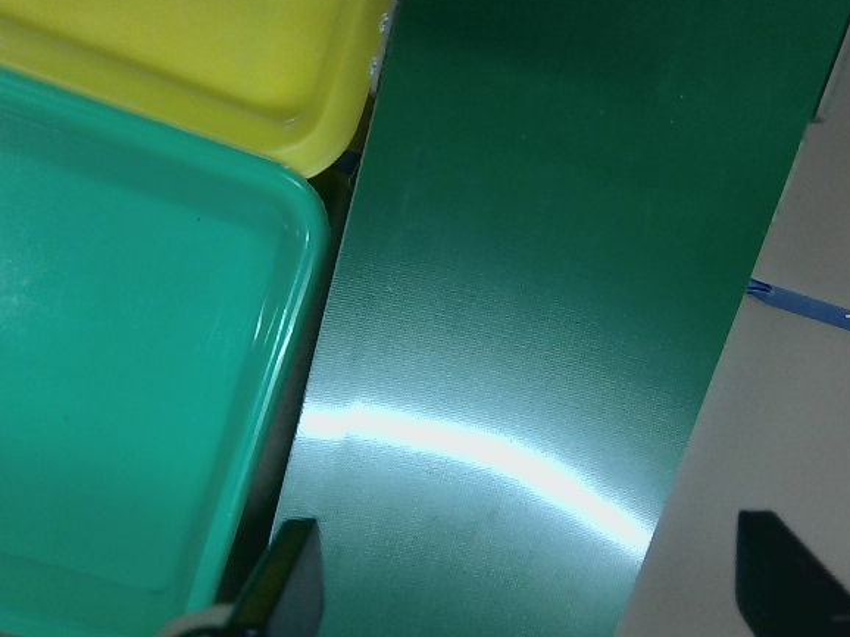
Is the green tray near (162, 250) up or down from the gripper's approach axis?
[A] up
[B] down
A
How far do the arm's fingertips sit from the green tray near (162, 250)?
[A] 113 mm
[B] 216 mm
B
